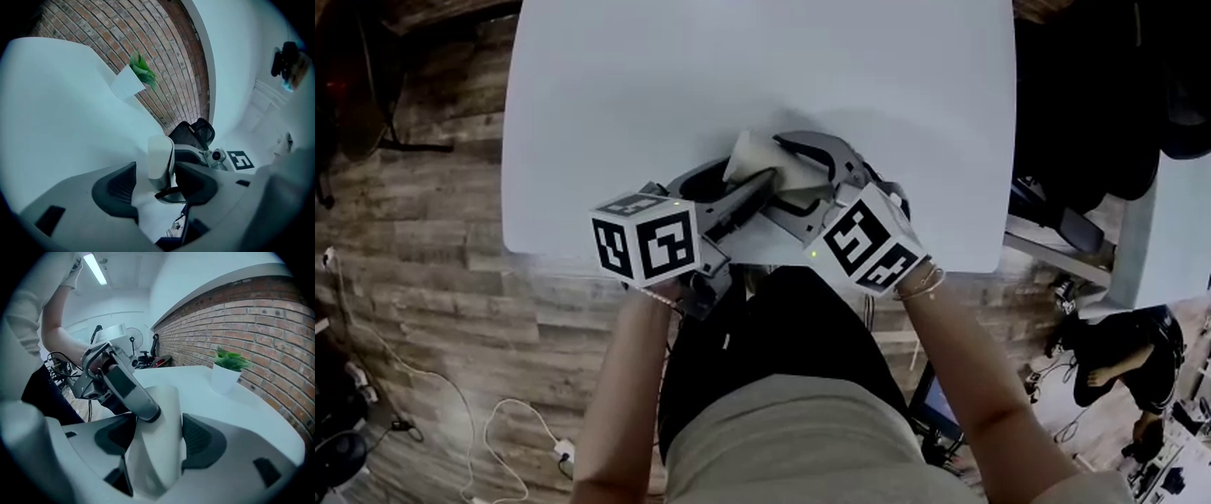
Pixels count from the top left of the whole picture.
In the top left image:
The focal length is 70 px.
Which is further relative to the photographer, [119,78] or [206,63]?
[206,63]

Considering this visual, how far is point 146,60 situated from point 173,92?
370 millimetres

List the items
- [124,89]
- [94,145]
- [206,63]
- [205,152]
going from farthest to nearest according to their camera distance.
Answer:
[206,63] → [124,89] → [205,152] → [94,145]

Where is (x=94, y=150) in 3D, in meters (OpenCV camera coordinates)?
(-0.095, 0.038, 0.089)

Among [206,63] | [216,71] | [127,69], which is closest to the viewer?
[127,69]

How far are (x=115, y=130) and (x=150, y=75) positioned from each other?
0.199 metres

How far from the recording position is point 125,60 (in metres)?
0.396

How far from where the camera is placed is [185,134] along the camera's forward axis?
72.0cm

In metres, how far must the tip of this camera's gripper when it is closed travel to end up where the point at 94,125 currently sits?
0.132

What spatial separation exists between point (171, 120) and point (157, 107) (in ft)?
0.955

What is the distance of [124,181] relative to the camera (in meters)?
0.064

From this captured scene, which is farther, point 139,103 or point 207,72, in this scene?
point 207,72

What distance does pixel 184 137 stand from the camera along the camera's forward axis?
0.722m

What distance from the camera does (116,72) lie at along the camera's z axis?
429mm

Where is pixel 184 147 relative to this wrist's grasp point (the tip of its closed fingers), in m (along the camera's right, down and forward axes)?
(0.052, -0.004, 0.045)

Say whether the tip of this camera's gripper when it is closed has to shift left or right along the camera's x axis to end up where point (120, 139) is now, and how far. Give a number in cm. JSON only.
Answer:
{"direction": "left", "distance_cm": 9.1}

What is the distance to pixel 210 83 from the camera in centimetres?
63.1

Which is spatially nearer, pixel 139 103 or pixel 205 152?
pixel 205 152

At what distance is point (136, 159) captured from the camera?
6.49 inches

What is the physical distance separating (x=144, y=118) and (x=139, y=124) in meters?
0.102

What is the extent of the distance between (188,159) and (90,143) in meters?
0.191

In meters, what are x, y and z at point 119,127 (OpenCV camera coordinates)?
(-0.095, 0.004, 0.175)

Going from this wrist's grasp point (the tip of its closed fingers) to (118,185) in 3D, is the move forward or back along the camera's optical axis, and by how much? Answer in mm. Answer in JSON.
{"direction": "back", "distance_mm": 55}

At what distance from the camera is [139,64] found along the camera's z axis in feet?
0.624

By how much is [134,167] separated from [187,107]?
0.908 m

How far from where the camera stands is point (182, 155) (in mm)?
152

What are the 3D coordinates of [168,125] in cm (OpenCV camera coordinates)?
(14.6, 0.2, 99.5)
